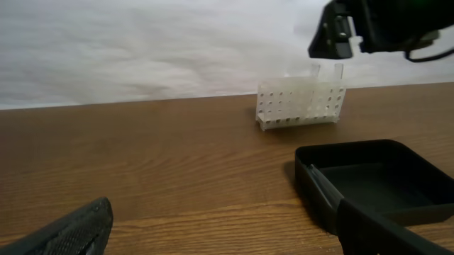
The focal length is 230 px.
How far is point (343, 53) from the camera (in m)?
0.265
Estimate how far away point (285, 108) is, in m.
0.466
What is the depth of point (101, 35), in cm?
52.3
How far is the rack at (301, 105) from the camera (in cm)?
47.0
